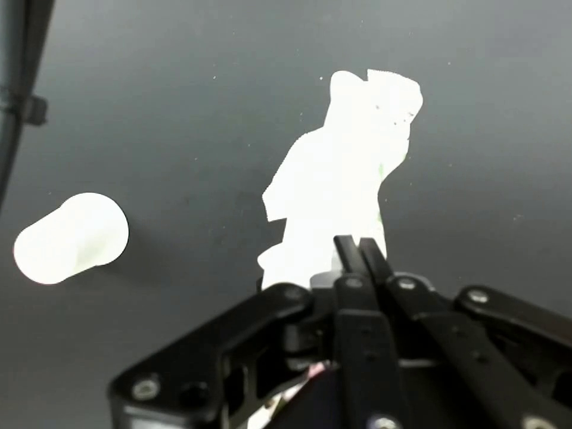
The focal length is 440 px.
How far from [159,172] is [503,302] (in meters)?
0.46

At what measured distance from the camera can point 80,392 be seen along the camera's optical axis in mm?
574

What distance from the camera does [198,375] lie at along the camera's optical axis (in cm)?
8.9

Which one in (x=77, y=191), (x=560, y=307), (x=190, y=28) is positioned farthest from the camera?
(x=560, y=307)

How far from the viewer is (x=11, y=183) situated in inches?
20.33

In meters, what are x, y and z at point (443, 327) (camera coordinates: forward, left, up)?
(0.100, -0.036, -0.026)

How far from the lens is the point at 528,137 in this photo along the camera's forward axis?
1.696 ft

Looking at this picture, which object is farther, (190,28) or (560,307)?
(560,307)

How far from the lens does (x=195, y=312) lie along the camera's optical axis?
21.80 inches

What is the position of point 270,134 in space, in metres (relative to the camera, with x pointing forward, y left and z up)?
(0.512, 0.019, 0.094)

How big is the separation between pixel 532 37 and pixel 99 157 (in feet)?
1.69

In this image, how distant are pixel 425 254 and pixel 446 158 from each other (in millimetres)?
119

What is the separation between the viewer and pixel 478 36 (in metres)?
0.49

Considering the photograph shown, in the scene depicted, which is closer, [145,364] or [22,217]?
[145,364]

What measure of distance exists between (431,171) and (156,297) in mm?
372

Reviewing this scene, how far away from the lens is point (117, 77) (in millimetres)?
496

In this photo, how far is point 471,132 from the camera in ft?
1.69

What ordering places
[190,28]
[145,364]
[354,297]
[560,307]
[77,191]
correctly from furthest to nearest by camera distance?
1. [560,307]
2. [77,191]
3. [190,28]
4. [354,297]
5. [145,364]

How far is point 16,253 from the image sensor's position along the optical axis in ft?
1.38

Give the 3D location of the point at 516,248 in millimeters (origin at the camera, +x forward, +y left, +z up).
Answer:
(542, -283, -41)

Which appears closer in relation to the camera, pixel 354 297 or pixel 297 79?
pixel 354 297

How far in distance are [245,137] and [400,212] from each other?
0.678ft

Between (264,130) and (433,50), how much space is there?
0.21m
